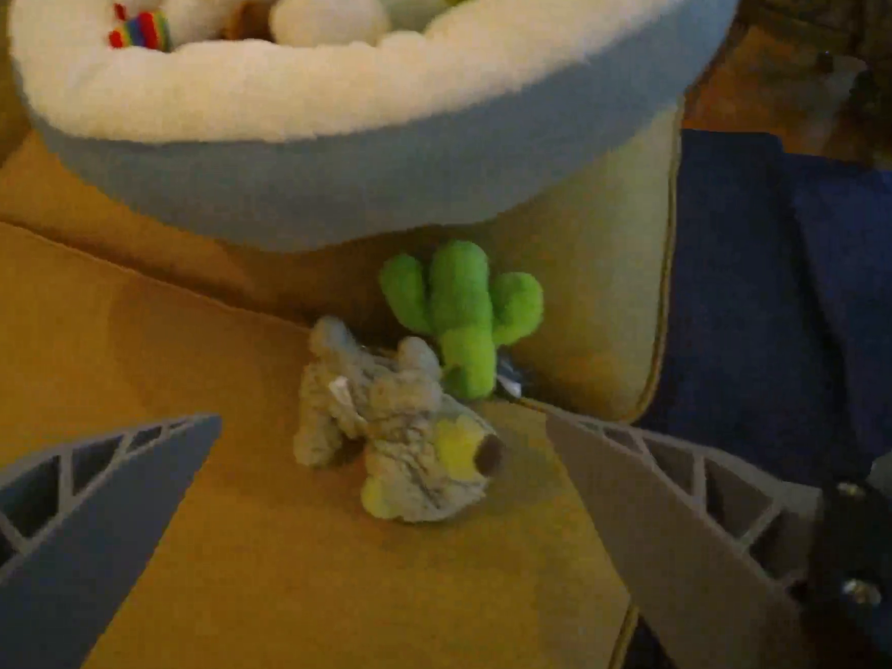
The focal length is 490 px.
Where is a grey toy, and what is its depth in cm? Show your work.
Position in the image: (393, 442)
Edge pixels: (376, 517), (419, 338)
Size in pixels = sqrt((419 - 376)**2 + (517 - 338)**2) = 184 px
True size ~ 8.9 cm
Distance = focal length * true size / size in pixels = 490 * 8.9 / 184 = 23.7 cm
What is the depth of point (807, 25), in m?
1.008
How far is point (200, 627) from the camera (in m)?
0.216
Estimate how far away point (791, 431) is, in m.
0.832
